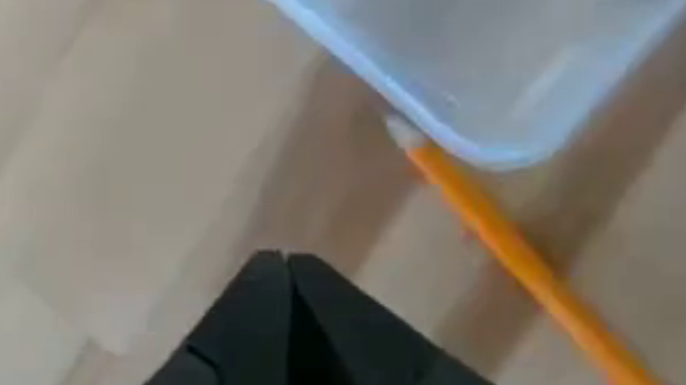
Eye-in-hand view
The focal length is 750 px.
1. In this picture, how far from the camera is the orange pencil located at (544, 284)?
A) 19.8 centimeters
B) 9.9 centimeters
A) 19.8 centimeters
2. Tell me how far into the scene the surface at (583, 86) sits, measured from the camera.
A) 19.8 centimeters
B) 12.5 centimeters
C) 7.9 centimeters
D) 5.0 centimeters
A) 19.8 centimeters
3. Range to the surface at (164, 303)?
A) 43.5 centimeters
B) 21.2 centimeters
B) 21.2 centimeters
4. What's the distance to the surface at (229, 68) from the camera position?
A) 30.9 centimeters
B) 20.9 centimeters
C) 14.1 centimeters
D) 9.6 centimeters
B) 20.9 centimeters
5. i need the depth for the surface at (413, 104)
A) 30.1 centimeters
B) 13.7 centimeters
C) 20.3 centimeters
C) 20.3 centimeters
